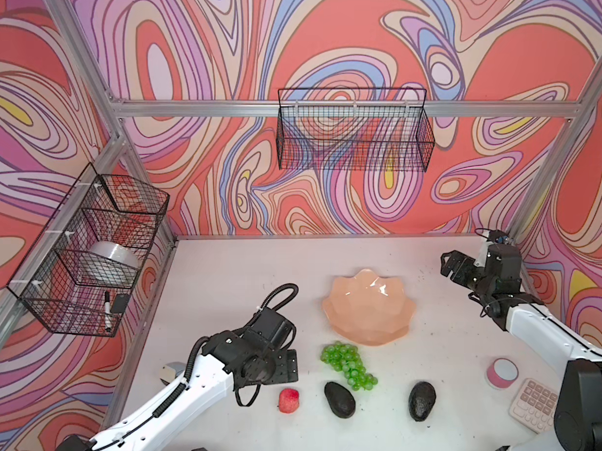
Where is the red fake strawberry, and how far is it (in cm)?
(287, 402), 82.5 cm
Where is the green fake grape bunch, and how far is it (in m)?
(346, 358), 0.900 m
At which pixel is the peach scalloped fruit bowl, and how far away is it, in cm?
(370, 309), 103.3 cm
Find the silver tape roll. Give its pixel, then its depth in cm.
(114, 262), 71.0 cm
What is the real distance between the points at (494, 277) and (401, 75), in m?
0.549
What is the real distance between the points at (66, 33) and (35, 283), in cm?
54.4
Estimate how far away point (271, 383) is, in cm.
71.6
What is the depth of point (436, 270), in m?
1.153
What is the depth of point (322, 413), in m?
0.862
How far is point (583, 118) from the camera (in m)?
0.930
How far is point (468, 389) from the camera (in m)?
0.892
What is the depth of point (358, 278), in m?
1.064
